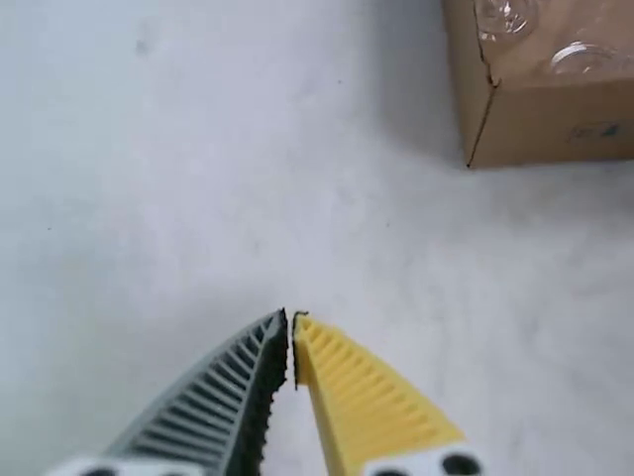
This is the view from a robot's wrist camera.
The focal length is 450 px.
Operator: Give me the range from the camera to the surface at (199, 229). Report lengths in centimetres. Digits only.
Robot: 20.0
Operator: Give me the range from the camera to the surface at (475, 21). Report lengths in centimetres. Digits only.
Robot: 15.2
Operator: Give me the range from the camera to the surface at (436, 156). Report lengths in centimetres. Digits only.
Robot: 19.7
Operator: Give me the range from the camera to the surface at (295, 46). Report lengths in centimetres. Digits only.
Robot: 23.1
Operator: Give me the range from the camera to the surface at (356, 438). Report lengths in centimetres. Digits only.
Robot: 8.4
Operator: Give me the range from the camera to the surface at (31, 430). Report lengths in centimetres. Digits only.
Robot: 17.8
